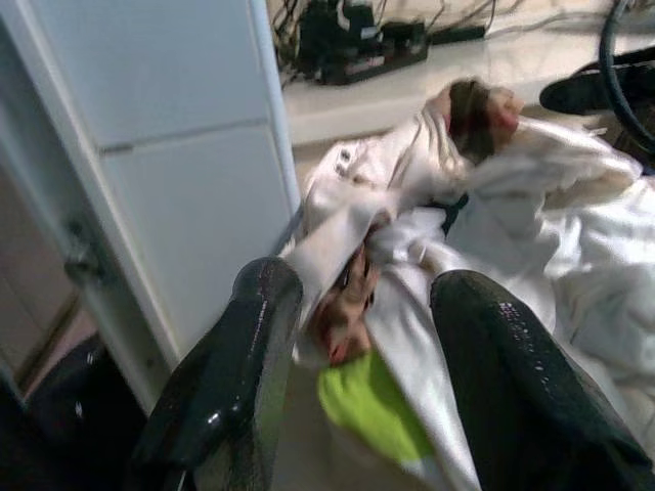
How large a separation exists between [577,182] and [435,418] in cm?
23.3

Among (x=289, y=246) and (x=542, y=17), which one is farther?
(x=542, y=17)

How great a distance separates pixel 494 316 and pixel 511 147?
335 mm

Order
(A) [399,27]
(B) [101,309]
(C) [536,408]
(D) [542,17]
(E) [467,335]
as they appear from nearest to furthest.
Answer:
(C) [536,408], (E) [467,335], (B) [101,309], (A) [399,27], (D) [542,17]

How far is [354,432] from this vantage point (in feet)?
0.92

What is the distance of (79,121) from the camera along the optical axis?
0.27 metres

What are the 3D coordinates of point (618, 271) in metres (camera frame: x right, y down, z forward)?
(0.198, 0.016, 0.285)

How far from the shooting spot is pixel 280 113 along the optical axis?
0.30m

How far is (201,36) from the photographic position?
25.9cm

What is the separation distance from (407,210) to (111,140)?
8.68 inches

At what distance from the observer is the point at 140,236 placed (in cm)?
32.3

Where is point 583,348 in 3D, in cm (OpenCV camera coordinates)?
(16.2, 6.4, 26.5)

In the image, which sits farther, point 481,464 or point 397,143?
point 397,143

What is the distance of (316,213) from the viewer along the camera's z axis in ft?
1.05

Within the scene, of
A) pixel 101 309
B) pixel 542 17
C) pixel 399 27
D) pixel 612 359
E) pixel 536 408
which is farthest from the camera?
pixel 542 17

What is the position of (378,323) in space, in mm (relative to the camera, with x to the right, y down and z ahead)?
(32, 51, 282)

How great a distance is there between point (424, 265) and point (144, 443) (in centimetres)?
25.5

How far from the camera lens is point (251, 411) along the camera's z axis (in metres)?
0.06

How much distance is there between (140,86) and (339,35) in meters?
0.69

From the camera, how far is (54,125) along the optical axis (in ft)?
0.86

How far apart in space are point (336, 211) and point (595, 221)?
211 mm

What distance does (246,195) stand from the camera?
0.32 m

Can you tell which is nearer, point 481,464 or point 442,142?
point 481,464
